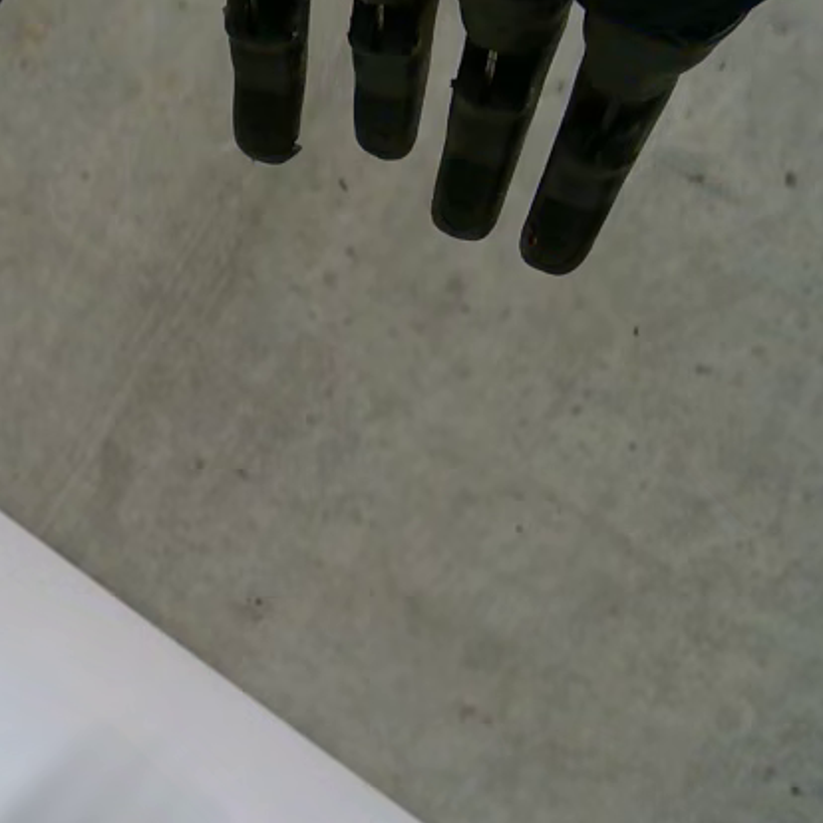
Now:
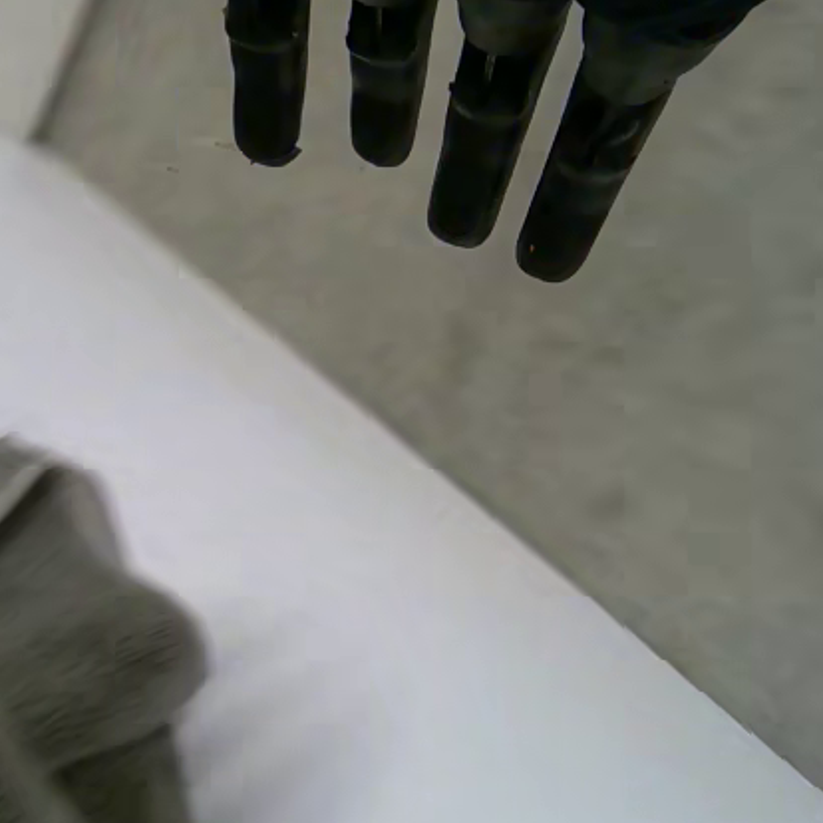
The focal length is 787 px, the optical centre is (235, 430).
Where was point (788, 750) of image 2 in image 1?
[403, 798]
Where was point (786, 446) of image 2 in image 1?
[379, 545]
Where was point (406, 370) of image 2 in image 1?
[64, 490]
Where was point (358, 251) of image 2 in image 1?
[9, 375]
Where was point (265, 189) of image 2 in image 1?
out of view
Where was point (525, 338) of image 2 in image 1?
[168, 459]
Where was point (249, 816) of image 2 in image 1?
out of view
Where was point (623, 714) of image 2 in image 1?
[264, 813]
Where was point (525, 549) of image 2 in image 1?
[184, 654]
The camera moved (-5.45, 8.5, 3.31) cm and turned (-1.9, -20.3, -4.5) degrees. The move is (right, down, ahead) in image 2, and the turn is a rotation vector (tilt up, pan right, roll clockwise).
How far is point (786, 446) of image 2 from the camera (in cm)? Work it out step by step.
Match in image 1: (379, 545)
Lens distortion: small
Without the rotation = (379, 545) rotated by (1.9, 20.3, 4.5) degrees = (689, 557)
Disparity in y = 557 - 446 = 111 px
Pixels from centre = 557 - 430 = 127 px
Depth = (focal length * move down - pixels from centre * move ahead) / disparity = (787 * 8.5 - 127 * 3.31) / 111 = (6689.5 - 420.37) / 111 = 6269.13 / 111 = 56.5 cm
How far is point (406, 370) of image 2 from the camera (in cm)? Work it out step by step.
Match in image 1: (64, 490)
Lens distortion: small
Without the rotation = (64, 490) rotated by (1.9, 20.3, 4.5) degrees = (343, 460)
Disparity in y = 460 - 370 = 90 px
Pixels from centre = 460 - 430 = 30 px
Depth = (focal length * move down - pixels from centre * move ahead) / disparity = (787 * 8.5 - 30 * 3.31) / 90 = (6689.5 - 99.3) / 90 = 6590.2 / 90 = 73.2 cm
